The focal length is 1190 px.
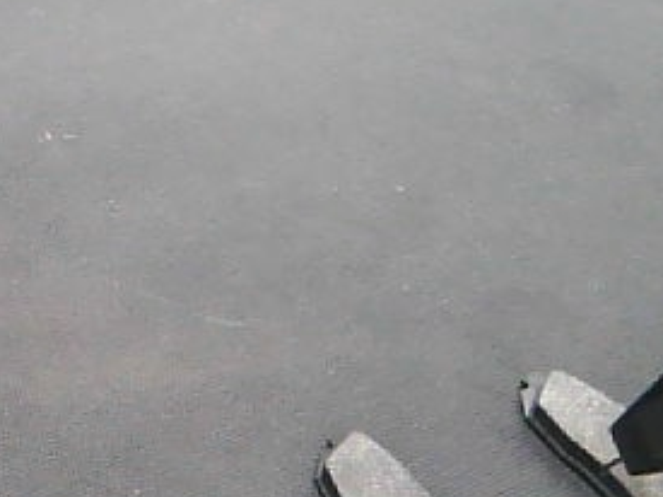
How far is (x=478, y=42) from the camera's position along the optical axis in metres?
0.737

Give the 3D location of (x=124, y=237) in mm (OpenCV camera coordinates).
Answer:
(-94, -5, 536)

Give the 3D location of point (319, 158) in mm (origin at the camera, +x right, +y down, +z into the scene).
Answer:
(-6, -46, 614)

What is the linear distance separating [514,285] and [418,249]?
1.89 inches

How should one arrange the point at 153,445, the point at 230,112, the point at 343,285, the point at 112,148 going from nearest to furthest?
the point at 153,445, the point at 343,285, the point at 112,148, the point at 230,112

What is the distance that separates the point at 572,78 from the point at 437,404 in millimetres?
296

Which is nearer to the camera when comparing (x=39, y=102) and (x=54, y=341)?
(x=54, y=341)

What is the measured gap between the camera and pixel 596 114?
0.695 metres

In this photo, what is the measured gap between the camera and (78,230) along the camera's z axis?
1.754 ft

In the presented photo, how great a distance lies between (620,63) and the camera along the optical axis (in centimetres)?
74.6

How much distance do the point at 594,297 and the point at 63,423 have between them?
0.259m

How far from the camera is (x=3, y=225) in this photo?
0.528 metres

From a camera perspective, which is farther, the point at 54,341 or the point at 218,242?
the point at 218,242

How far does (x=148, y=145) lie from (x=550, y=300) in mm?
210

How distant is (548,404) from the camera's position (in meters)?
0.492

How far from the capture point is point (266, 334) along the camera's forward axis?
1.665ft

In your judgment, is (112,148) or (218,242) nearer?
(218,242)

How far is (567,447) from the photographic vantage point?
0.481 meters

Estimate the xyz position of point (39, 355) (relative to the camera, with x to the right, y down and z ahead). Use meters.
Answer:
(-0.118, 0.044, 0.471)

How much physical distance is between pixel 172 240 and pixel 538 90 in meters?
0.267

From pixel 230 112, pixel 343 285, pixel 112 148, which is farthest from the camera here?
pixel 230 112

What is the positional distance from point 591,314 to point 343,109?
0.596 feet

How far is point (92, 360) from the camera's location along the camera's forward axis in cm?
47.5
